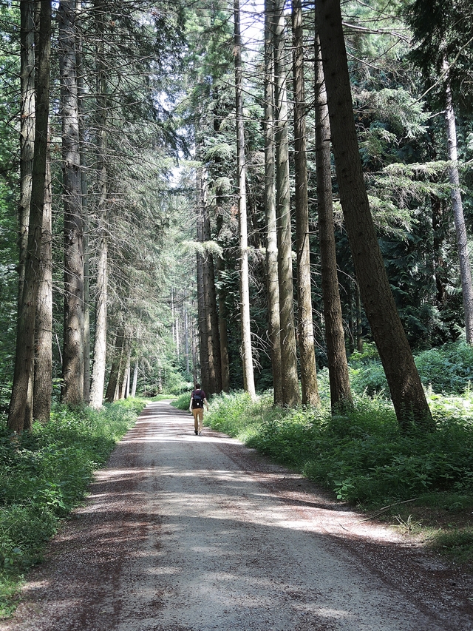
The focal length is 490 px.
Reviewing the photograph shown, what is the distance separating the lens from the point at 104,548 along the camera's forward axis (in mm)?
5059

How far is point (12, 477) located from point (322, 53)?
820 cm

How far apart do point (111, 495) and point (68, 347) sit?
26.6 ft

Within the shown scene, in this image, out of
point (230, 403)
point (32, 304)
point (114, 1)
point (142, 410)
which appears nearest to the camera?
point (32, 304)

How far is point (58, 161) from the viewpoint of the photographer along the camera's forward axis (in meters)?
13.1

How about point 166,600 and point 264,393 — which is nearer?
point 166,600

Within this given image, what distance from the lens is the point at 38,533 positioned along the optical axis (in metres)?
5.34

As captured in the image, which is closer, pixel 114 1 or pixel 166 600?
pixel 166 600

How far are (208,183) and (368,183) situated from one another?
7.73m

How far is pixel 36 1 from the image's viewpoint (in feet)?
30.1

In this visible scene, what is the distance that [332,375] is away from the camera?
11008 millimetres

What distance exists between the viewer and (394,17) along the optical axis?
9914mm

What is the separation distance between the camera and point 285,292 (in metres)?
14.6

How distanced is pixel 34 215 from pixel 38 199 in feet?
1.07

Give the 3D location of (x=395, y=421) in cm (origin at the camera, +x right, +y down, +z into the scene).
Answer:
(289, 192, 898)

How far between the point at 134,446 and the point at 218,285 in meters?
12.1

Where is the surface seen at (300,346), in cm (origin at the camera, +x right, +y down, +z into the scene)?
(171, 83, 1322)

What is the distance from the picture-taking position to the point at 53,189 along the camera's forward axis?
17625 mm

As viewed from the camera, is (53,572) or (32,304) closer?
(53,572)

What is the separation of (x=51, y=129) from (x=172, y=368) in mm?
60645

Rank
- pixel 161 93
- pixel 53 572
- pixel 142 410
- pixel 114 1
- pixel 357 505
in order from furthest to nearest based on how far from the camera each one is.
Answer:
pixel 142 410, pixel 161 93, pixel 114 1, pixel 357 505, pixel 53 572

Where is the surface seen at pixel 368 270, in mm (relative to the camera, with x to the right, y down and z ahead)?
(2105, -720, 7895)

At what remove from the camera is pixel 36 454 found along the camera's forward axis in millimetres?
8688
